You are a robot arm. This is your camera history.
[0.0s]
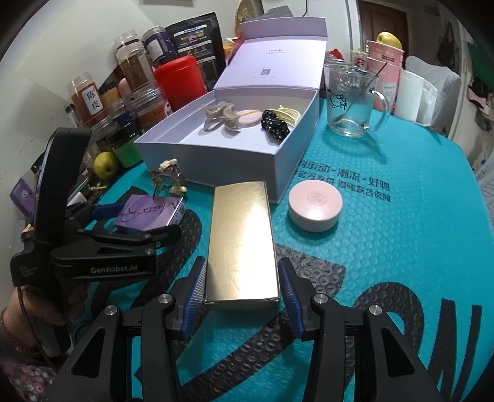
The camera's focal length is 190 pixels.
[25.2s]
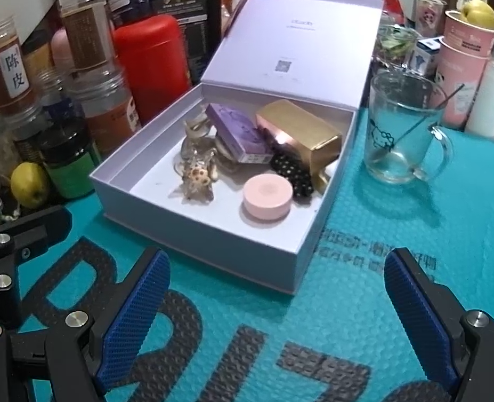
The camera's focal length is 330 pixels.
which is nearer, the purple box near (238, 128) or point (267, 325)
Point (267, 325)
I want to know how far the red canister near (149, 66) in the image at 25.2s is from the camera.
About 389 millimeters
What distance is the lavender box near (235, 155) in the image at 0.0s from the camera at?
About 168 millimeters
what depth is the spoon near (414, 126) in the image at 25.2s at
About 290 millimeters
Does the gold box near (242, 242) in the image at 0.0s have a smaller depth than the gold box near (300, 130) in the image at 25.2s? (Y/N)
Y
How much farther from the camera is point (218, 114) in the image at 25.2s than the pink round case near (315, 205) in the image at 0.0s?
216 millimeters
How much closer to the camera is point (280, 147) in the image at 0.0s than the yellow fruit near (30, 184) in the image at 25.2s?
182 millimeters
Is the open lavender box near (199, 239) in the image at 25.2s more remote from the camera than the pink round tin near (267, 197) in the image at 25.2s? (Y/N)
N
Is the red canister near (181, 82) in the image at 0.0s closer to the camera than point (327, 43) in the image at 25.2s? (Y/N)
Y
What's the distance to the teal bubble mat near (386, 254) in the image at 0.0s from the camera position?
About 131 millimeters
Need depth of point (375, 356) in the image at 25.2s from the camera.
About 223 millimeters
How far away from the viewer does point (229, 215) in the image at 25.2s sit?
About 337 millimeters
